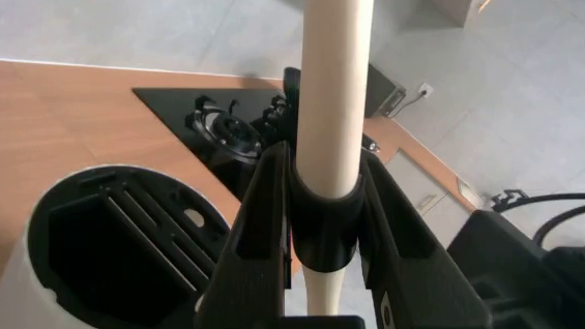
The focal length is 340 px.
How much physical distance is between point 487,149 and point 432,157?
279mm

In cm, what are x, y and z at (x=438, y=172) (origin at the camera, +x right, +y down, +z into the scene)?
(75.1, 3.9, 172.1)

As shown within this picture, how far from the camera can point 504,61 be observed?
1.686 metres

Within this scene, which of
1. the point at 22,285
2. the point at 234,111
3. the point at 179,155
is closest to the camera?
the point at 22,285

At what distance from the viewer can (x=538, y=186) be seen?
5.581ft

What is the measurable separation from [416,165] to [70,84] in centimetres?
147.4

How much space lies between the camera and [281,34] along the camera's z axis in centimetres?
98.9

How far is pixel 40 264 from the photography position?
0.184m

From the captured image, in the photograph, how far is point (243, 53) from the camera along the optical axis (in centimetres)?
91.9

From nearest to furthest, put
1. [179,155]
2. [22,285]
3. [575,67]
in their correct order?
[22,285], [179,155], [575,67]

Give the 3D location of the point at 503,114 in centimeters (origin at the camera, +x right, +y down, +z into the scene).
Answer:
(108.8, -25.9, 171.9)

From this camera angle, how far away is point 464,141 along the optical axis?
71.34 inches

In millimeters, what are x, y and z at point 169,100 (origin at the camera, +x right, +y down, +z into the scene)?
(-242, -126, 671)

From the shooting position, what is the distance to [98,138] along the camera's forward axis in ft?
1.635

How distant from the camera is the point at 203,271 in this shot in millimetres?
247

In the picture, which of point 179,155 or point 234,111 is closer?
point 179,155

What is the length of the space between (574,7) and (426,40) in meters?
0.641

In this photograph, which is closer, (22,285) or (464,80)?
(22,285)

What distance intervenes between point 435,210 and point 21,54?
164.2 cm

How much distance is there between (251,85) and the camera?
0.994 metres

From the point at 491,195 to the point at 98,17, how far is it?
188.8 cm

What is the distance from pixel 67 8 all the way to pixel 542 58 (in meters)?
1.922

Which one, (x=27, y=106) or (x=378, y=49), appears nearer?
(x=27, y=106)
